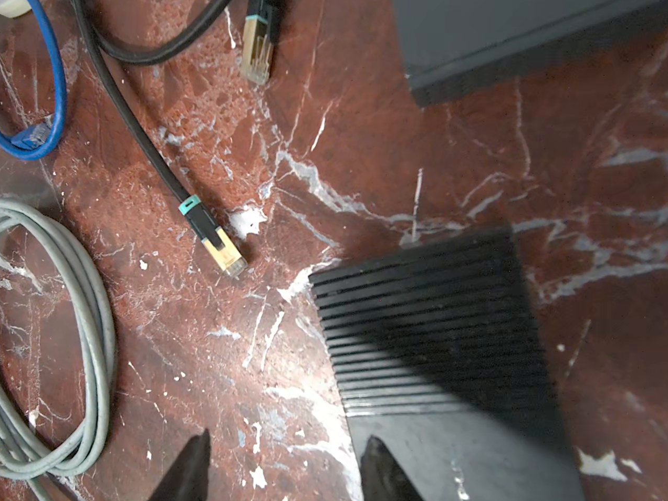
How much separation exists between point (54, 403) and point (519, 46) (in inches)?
13.42

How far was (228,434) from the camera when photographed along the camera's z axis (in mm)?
186

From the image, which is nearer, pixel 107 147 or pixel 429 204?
pixel 429 204

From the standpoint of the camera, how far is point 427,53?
0.113 meters

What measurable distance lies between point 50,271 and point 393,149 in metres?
0.252

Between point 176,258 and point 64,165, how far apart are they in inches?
4.47

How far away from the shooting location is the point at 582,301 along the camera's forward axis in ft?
0.425

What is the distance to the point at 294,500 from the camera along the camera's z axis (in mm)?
175

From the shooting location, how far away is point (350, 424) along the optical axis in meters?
0.132

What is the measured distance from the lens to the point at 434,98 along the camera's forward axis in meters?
0.130

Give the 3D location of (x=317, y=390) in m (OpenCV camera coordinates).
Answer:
(-0.009, 0.061, 0.165)

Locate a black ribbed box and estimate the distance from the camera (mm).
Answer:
(432,324), 119 mm

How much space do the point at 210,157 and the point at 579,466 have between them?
18.8 cm

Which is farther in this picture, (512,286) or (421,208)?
(421,208)

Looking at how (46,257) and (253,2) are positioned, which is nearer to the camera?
(253,2)

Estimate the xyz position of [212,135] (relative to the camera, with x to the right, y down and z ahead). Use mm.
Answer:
(-62, -54, 172)

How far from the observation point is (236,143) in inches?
6.63

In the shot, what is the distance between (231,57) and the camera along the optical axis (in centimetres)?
16.5
